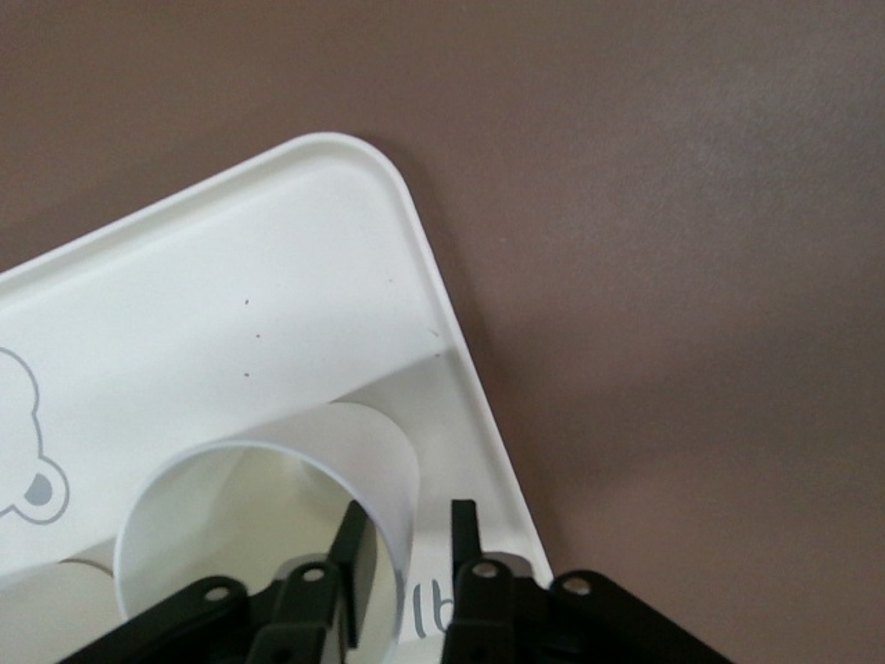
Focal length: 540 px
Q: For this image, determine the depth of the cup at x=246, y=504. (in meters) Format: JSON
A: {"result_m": 0.191}
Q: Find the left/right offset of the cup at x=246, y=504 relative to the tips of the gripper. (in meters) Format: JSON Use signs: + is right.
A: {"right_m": -0.060}
